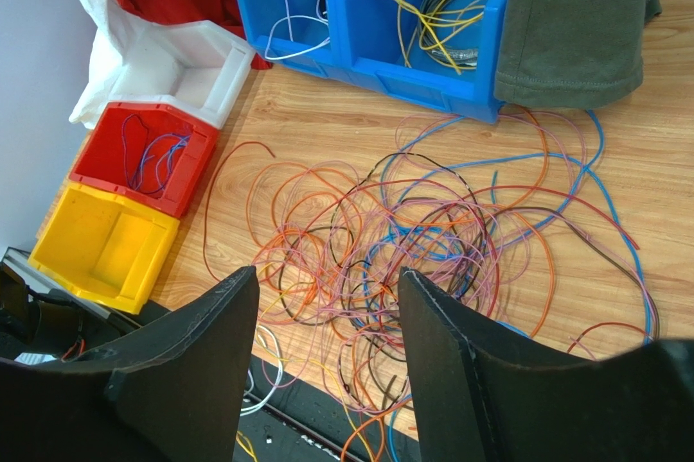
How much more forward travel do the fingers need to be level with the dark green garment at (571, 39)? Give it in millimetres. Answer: The axial distance from the jaws to the dark green garment at (571, 39) is 164 mm.
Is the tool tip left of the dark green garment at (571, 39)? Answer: Yes.
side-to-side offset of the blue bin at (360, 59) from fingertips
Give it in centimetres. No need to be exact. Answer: Measured sideways from the fingers, the position of the blue bin at (360, 59) is 3 cm right.
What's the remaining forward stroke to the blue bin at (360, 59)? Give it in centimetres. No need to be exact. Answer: Depth-wise, along the approach, the blue bin at (360, 59) lies in front of the fingers by 29 cm.
